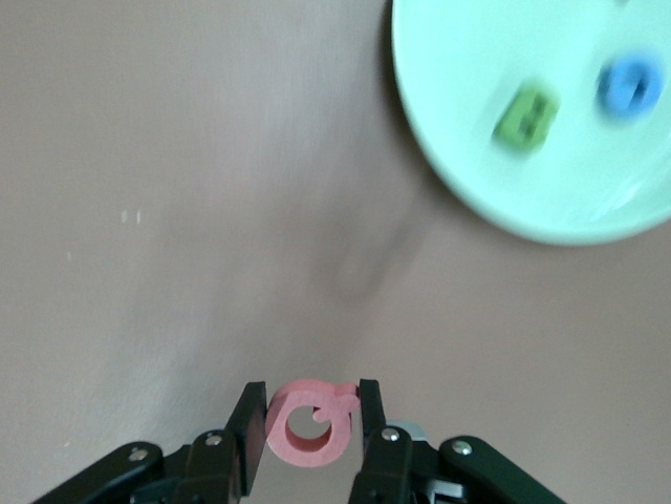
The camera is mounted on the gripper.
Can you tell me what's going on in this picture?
A black gripper holds a pink ring-shaped piece above a plain greyish surface, with a mint-green plate holding small green and blue pieces at the upper right.
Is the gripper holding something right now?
Yes, there is an object held between its black fingers.
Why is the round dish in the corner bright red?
The round dish isn't red; it's a pale mint green.
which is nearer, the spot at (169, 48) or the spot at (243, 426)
the spot at (243, 426)
